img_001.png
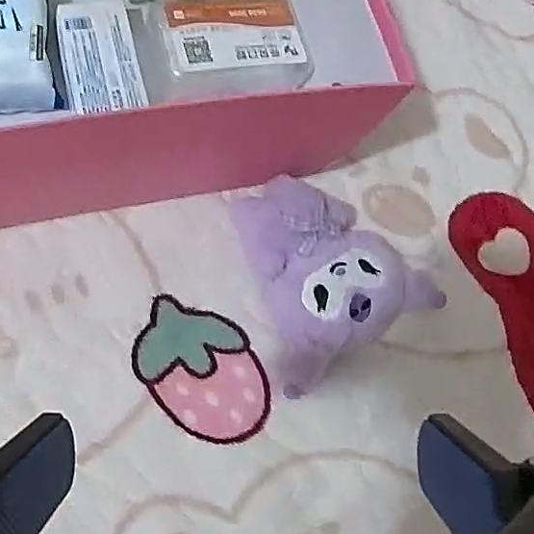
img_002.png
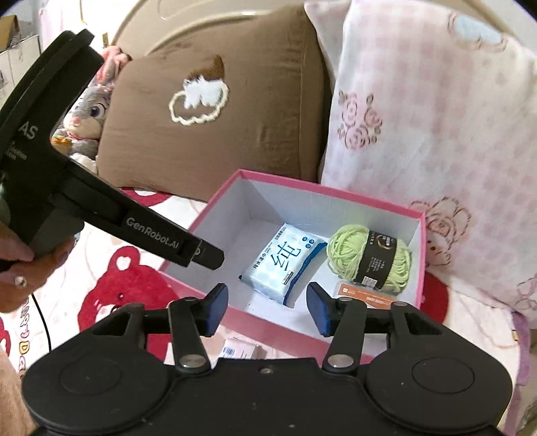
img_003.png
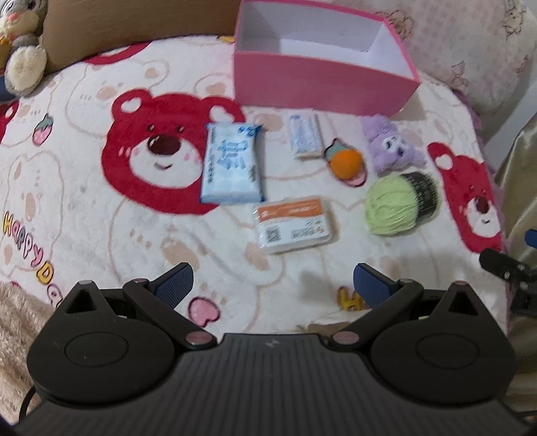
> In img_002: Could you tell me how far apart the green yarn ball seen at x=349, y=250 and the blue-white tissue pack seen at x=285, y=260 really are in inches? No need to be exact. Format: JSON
{"result_in": 4}
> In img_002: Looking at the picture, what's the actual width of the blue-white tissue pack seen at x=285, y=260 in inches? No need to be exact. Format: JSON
{"result_in": 3}
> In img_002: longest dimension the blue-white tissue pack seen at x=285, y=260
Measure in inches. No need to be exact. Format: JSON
{"result_in": 5}
